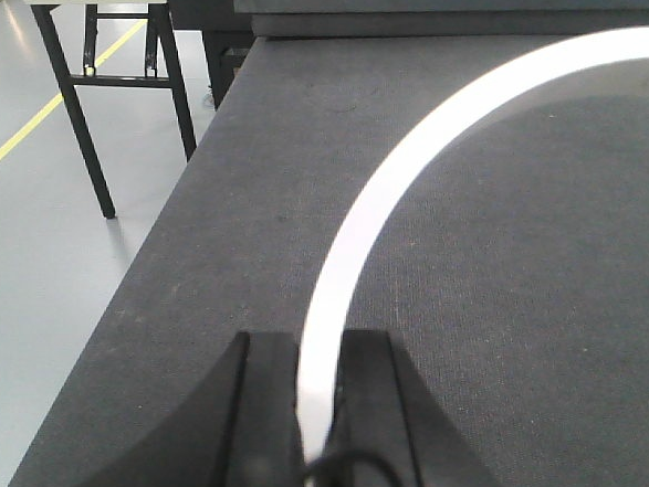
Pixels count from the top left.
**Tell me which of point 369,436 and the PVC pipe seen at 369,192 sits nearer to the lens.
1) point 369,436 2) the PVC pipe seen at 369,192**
1) point 369,436

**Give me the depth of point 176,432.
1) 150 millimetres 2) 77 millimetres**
2) 77 millimetres

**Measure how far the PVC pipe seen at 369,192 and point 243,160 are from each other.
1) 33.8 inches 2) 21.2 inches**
2) 21.2 inches

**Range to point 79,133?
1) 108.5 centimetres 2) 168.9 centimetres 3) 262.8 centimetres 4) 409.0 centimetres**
2) 168.9 centimetres

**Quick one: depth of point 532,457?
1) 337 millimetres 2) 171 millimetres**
1) 337 millimetres

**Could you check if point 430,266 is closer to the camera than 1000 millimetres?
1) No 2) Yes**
2) Yes

